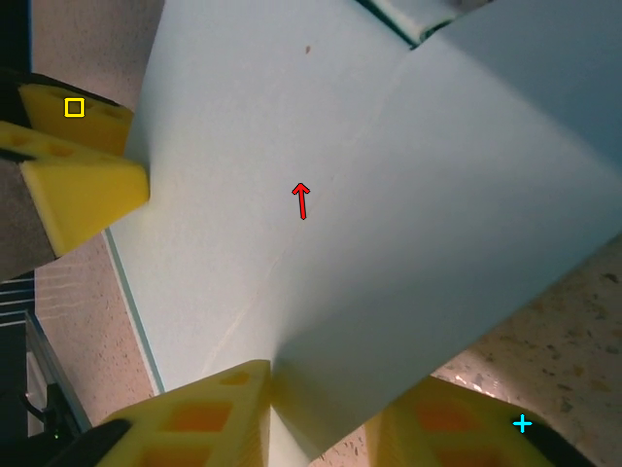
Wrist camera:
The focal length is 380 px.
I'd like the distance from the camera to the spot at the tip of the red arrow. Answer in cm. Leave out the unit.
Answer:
9.2
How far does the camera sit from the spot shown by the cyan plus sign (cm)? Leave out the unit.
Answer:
6.2
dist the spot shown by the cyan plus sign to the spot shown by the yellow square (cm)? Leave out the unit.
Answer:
19.1
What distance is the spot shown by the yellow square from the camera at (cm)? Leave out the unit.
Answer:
16.3
